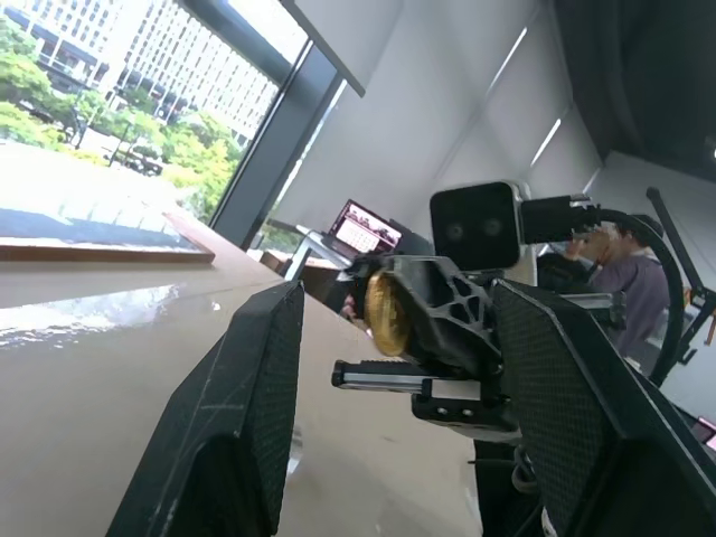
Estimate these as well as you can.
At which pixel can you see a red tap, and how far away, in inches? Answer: Not in frame.
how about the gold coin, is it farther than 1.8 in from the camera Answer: Yep.
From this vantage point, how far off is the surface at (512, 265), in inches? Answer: About 7.7 in.
